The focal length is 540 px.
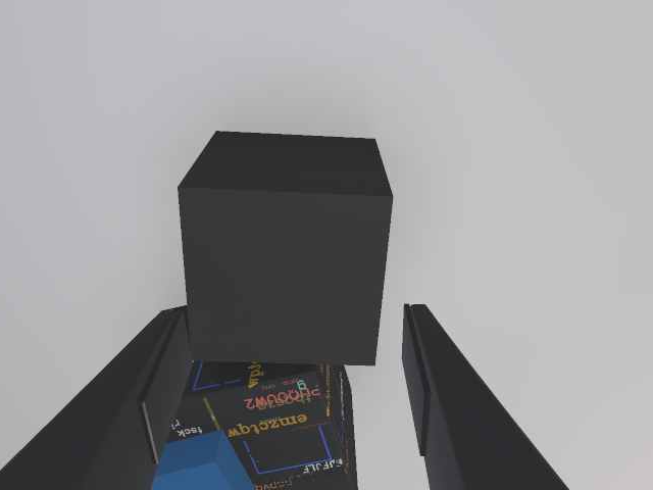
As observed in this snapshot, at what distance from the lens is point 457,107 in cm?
19.5

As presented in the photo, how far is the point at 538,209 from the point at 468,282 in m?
0.041

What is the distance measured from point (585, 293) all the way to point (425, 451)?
0.156m

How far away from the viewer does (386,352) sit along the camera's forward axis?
245mm

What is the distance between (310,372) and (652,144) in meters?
0.153

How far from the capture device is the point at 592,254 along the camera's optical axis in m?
0.223

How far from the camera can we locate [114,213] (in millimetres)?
214

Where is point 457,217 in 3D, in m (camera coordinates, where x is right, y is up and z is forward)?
(0.052, 0.011, 0.215)

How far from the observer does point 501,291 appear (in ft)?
0.756

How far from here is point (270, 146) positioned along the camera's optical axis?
0.606 feet

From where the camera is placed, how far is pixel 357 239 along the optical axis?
0.154m

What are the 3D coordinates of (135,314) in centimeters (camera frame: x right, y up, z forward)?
(-8.2, -3.0, 23.5)

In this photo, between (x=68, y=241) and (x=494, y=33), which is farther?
(x=68, y=241)

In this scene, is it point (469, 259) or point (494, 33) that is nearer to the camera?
point (494, 33)

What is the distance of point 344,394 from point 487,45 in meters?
0.145

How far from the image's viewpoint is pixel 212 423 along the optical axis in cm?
18.0
